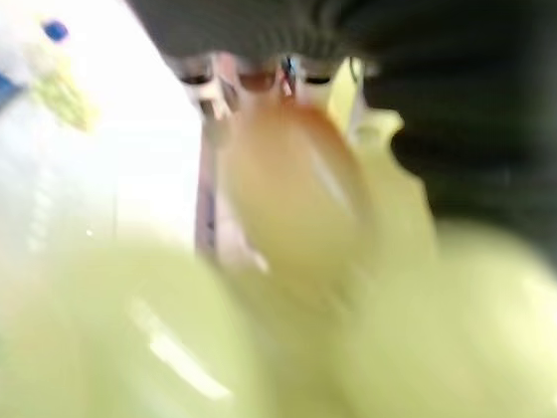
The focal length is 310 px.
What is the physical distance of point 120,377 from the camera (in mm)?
88

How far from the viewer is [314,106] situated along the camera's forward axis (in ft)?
0.367

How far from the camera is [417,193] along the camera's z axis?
81mm

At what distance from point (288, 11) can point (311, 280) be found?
0.067 m

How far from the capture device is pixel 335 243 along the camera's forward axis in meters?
0.093

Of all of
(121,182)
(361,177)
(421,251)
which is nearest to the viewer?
(421,251)

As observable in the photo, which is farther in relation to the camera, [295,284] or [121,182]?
[121,182]

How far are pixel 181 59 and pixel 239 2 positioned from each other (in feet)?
0.114

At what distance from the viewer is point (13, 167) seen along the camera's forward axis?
51.9 cm

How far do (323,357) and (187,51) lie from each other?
0.088 metres

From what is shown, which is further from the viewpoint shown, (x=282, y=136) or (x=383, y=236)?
(x=282, y=136)

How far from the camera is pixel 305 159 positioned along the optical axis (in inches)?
4.16

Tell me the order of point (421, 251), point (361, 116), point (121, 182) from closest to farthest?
point (421, 251) < point (361, 116) < point (121, 182)

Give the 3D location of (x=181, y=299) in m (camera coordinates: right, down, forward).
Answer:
(-0.030, 0.028, 0.095)

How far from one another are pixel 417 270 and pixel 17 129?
2.295ft

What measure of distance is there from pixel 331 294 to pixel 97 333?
8.1cm

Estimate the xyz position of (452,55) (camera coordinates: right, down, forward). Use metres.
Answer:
(0.024, -0.021, 0.044)

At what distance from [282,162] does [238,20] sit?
0.046 metres

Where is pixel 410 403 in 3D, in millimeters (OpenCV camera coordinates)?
(27, 39, 61)

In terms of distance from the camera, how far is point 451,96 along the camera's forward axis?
0.049m

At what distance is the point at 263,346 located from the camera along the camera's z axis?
0.077 metres

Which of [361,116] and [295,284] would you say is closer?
[295,284]

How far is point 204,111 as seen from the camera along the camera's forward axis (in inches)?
4.76
